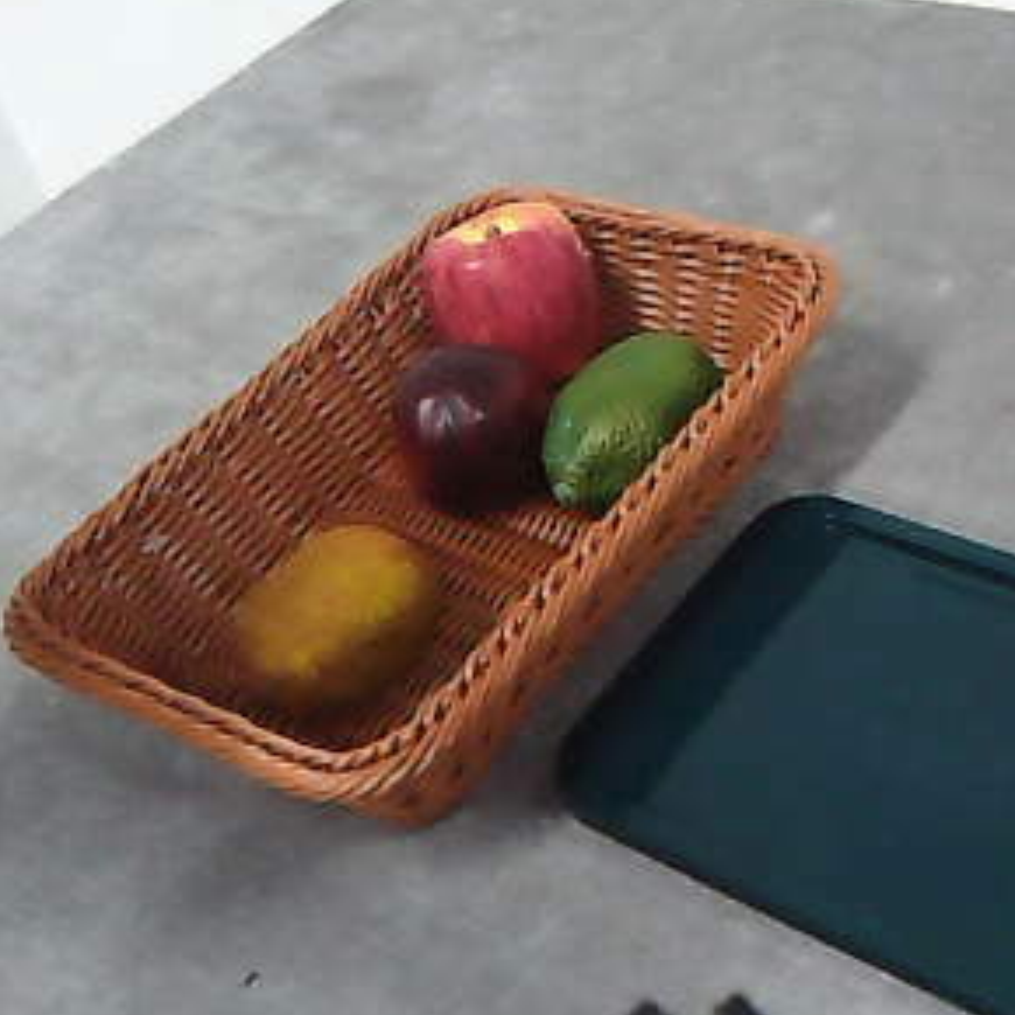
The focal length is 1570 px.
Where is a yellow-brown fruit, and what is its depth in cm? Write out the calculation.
Location: (334, 614)
Opposite edges: (263, 695), (414, 544)
Apparent span = √((414 − 263)² + (695 − 544)²) = 214 px
Actual span ≈ 7.3 cm
Distance from the camera = focal length × actual span / apparent span = 1570 × 7.3 / 214 = 53.6 cm
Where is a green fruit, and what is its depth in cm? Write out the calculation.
Location: (628, 407)
Opposite edges: (551, 486), (687, 336)
Apparent span = √((687 − 551)² + (486 − 336)²) = 202 px
Actual span ≈ 7.6 cm
Distance from the camera = focal length × actual span / apparent span = 1570 × 7.6 / 202 = 59.1 cm
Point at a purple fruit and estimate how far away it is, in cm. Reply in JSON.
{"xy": [467, 407], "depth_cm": 57.3}
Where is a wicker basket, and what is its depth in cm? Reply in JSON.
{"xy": [694, 467], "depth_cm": 53.2}
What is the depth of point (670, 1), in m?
0.90
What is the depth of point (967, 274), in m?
0.67
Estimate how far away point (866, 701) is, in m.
0.52
